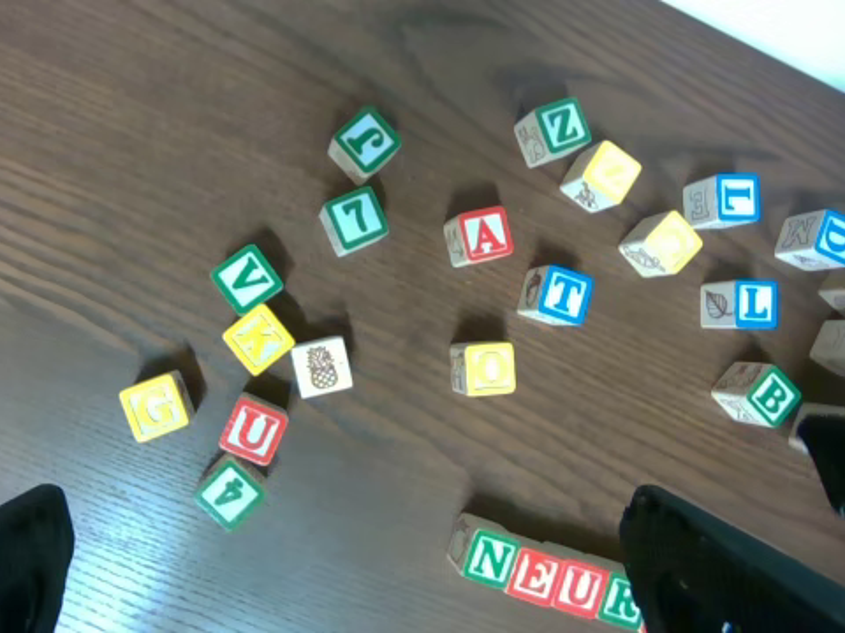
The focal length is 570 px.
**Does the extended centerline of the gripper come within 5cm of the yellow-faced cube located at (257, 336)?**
No.

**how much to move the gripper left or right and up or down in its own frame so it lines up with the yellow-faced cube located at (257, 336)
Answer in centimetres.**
Left by 4.7cm, down by 7.8cm.

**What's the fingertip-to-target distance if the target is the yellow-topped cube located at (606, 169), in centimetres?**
~32.7cm.

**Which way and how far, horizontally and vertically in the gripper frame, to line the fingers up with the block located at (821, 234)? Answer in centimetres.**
Right by 31.1cm, down by 4.1cm.

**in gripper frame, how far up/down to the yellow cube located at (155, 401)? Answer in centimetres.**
Down by 10.7cm.

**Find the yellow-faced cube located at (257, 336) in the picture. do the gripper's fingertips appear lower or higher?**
Lower.

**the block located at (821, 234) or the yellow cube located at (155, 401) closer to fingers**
The yellow cube.

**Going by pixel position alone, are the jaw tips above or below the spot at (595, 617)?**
Above.

